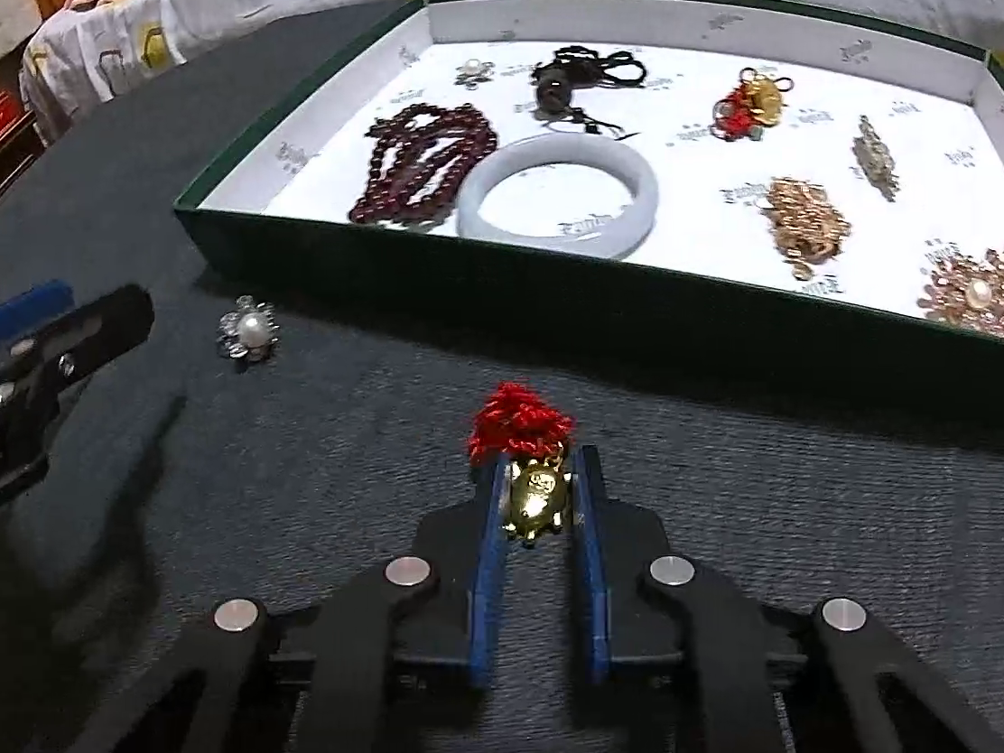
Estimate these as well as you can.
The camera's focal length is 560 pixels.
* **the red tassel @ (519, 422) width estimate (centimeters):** 2.3
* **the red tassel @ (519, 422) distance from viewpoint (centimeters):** 13.3
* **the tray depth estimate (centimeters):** 11.9
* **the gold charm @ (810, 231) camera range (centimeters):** 16.4
